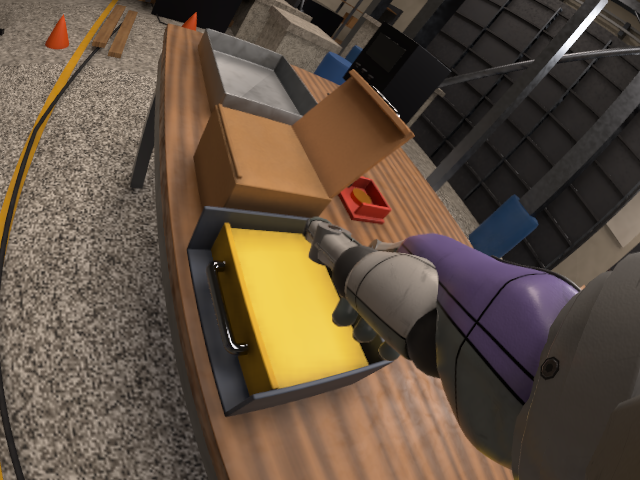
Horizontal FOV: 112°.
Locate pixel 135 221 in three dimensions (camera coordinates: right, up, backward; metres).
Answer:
(-0.905, 0.091, -1.433)

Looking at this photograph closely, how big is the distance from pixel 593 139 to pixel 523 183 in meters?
1.36

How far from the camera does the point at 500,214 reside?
11.455 ft

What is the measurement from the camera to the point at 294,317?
1.401ft

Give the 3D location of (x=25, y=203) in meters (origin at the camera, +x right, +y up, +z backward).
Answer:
(-1.380, 0.171, -1.091)

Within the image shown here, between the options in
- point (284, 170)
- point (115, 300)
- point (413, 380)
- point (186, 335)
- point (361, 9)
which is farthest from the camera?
point (361, 9)

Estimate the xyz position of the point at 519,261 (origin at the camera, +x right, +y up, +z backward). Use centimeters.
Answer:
(279.3, -30.1, -400.1)

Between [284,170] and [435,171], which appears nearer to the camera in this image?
[284,170]

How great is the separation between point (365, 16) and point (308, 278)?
5.21 m

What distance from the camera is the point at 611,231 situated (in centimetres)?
402.7

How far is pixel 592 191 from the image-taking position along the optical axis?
3186 mm

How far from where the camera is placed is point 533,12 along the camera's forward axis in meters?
3.58

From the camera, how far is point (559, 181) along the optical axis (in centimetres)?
299.3

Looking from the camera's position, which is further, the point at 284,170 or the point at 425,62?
the point at 425,62

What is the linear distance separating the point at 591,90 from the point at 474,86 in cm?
193.9

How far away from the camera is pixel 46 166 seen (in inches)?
49.89

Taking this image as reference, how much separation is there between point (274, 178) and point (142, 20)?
13.924 feet

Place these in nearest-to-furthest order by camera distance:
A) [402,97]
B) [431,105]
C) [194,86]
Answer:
[194,86], [402,97], [431,105]

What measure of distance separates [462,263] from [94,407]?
49.38 inches

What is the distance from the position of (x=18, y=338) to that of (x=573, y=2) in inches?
351.88

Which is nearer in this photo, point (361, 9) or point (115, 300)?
point (115, 300)

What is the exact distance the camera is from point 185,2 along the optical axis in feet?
11.06

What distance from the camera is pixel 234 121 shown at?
0.55m
